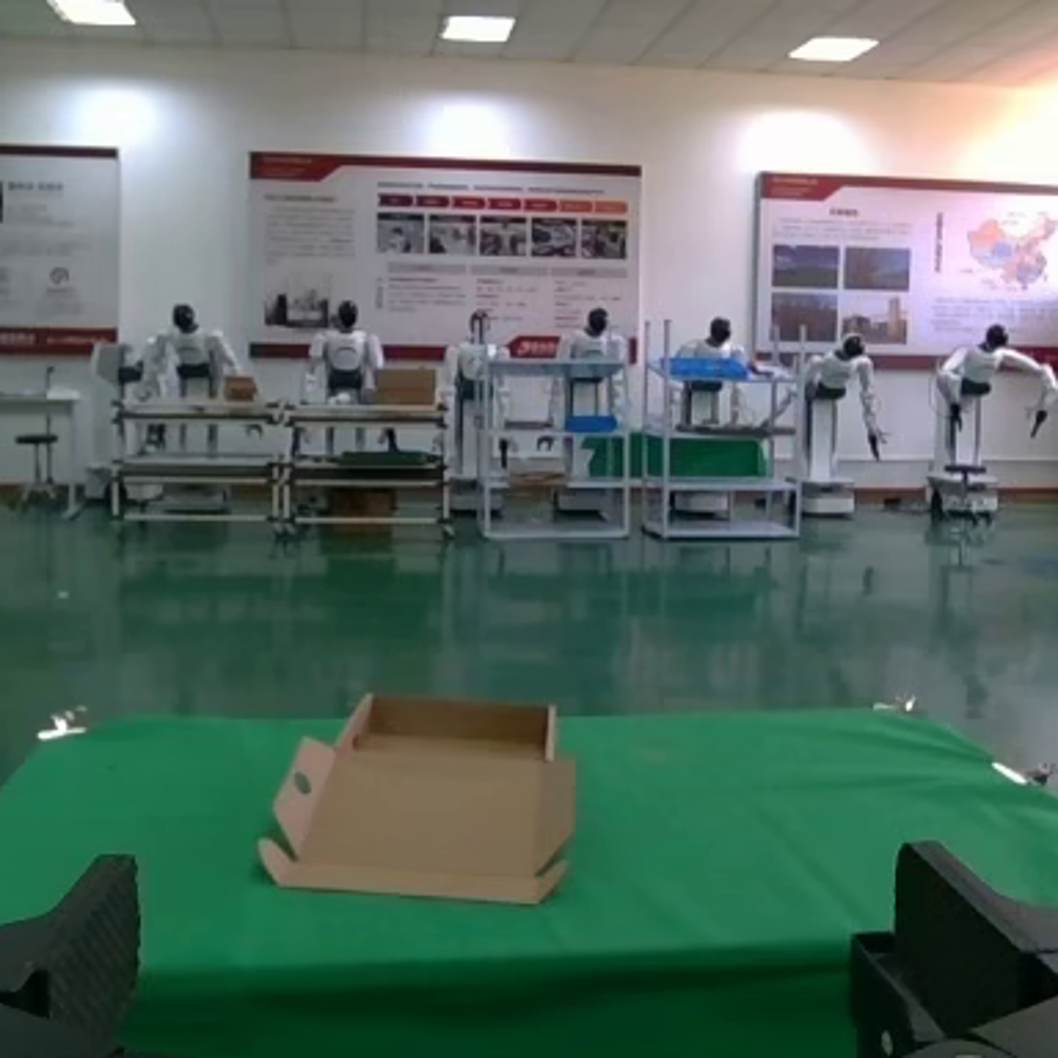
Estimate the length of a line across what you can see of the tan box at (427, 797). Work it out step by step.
Real size ~ 29.7 cm
Edges: (280, 788), (574, 807)
Size in pixels = sqrt((574 - 280)**2 + (807 - 788)**2) = 295 px
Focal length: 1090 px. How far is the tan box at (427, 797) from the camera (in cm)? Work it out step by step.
Depth = focal length * real size / size in pixels = 1090 * 29.7 / 295 = 109.7 cm
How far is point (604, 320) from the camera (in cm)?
768.8
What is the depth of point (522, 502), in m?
7.775
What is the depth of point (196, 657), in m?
4.538
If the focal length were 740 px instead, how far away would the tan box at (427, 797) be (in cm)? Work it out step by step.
Depth = focal length * real size / size in pixels = 740 * 29.7 / 295 = 74.5 cm
